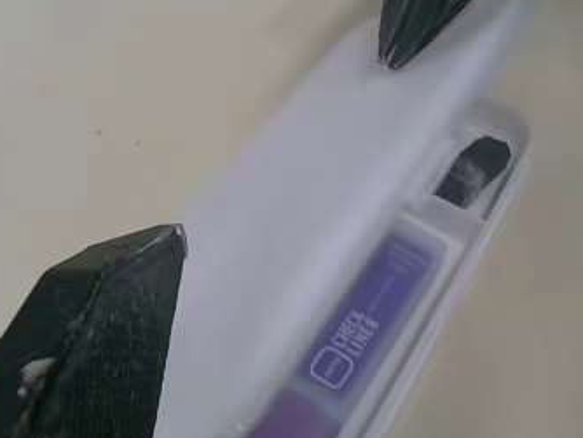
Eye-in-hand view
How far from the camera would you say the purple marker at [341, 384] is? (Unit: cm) It's about 21.7cm away.
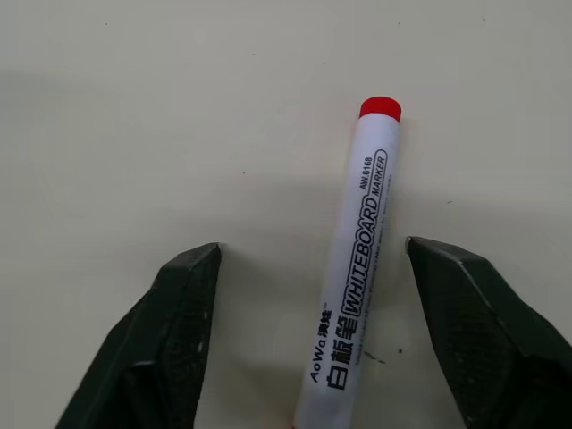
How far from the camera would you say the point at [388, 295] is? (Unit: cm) It's about 10.6cm away.
